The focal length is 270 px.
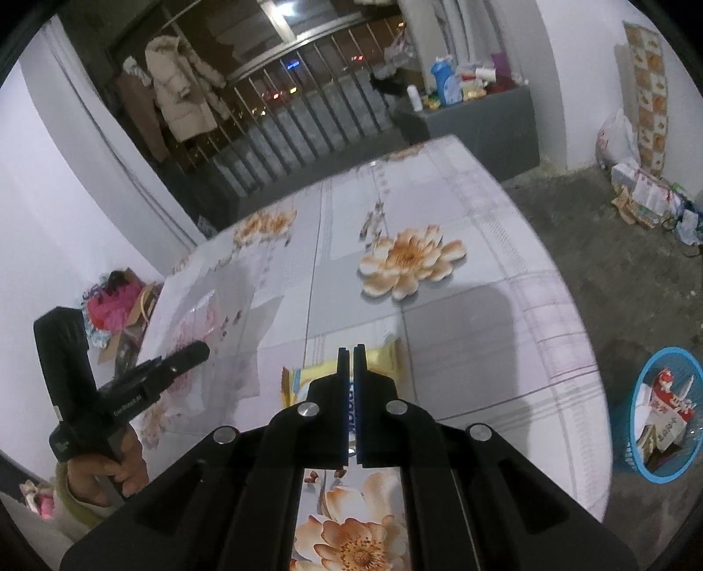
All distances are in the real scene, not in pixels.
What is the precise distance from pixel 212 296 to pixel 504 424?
429 millimetres

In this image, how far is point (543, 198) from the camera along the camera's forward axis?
32.97 inches

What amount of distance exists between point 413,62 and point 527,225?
136.0 centimetres

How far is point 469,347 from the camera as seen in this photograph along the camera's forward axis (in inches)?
7.32

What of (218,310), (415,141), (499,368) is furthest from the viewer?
(415,141)

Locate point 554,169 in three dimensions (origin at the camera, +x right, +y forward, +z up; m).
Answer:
(0.957, 0.900, 0.562)

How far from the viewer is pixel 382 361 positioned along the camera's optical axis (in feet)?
0.693

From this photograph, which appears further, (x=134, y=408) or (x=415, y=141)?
(x=415, y=141)

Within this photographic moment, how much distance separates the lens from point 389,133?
1981 millimetres

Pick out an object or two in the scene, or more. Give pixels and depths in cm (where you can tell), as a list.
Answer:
- blue basket (664, 413)
- yellow snack packet (382, 356): 21.4 cm
- cardboard box (119, 308): 103.4 cm
- bag (198, 321): 38.3 cm

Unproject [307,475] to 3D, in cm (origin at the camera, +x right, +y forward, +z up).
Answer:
(-3.2, 16.9, -14.0)

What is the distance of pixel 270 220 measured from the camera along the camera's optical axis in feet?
1.566

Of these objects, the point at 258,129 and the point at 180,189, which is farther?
the point at 258,129

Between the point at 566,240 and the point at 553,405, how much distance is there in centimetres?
85.2

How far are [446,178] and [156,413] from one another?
53.3 cm

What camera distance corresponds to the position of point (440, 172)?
1.139 feet

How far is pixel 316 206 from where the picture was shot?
0.431 metres

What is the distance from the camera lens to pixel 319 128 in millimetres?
2085
